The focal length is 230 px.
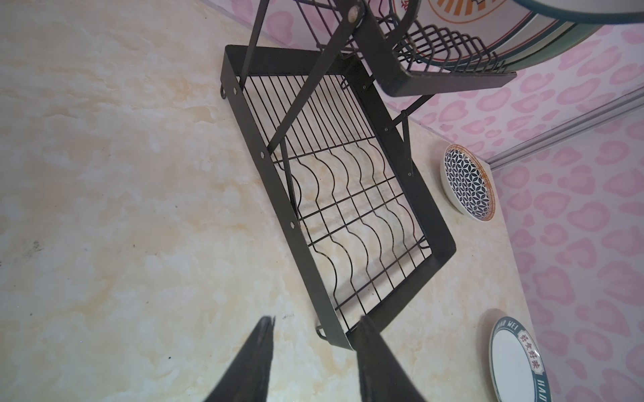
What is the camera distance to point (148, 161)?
0.927 feet

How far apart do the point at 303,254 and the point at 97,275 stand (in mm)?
212

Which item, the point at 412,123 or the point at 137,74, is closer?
the point at 137,74

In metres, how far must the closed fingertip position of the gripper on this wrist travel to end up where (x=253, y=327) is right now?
0.22

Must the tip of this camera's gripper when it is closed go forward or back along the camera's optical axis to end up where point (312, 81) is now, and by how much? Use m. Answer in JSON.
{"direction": "forward", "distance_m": 0.097}

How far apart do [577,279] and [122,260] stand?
36.93 inches

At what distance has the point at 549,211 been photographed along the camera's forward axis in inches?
25.26

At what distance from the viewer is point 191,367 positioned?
0.24m

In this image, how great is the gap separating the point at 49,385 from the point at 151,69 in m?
0.35

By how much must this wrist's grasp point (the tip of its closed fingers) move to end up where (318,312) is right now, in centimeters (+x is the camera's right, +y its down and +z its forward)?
(0.4, 8.5, 19.6)

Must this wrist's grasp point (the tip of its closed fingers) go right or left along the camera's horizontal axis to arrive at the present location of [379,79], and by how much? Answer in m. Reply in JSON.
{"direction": "right", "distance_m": 0.042}

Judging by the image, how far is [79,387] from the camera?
19.9 cm

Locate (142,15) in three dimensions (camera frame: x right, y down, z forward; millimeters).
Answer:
(-263, -265, 343)

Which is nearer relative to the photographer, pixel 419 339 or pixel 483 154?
pixel 419 339

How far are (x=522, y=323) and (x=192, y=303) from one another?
2.409ft

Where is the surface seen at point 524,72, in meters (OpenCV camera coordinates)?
(0.487, -0.278, 0.519)

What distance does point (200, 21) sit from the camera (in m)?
0.39

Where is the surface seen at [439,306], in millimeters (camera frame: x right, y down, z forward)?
(243, 193, 437)

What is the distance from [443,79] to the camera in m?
0.17

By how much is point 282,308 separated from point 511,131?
80.5cm

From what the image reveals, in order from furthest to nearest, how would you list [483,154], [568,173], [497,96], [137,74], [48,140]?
[483,154]
[568,173]
[497,96]
[137,74]
[48,140]

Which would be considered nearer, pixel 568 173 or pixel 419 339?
pixel 419 339

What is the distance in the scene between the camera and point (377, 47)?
142 mm

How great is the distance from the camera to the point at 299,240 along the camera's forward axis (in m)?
0.28

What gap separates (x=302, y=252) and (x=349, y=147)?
0.25 meters

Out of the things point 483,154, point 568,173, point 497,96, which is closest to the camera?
point 497,96

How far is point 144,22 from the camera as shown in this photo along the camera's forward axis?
341 mm
